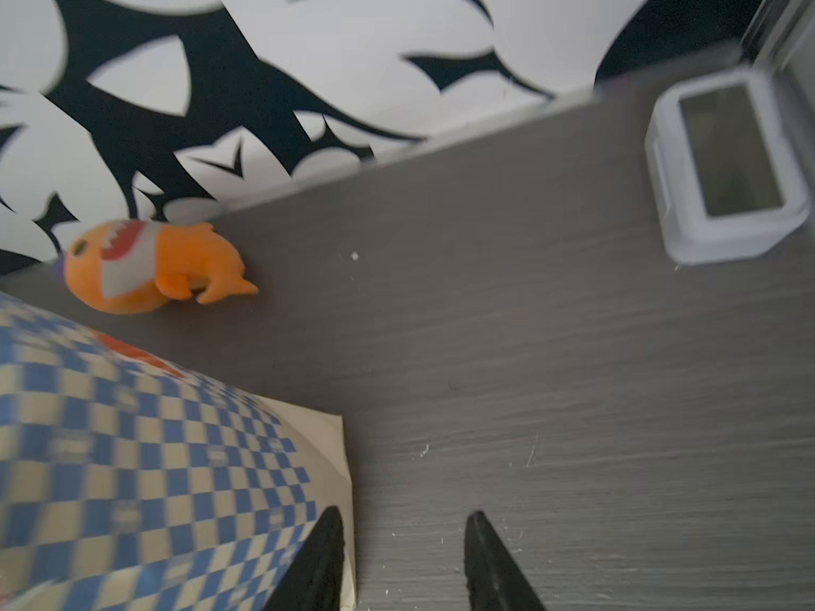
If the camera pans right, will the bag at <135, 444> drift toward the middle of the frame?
no
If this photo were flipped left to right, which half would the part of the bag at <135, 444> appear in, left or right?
right
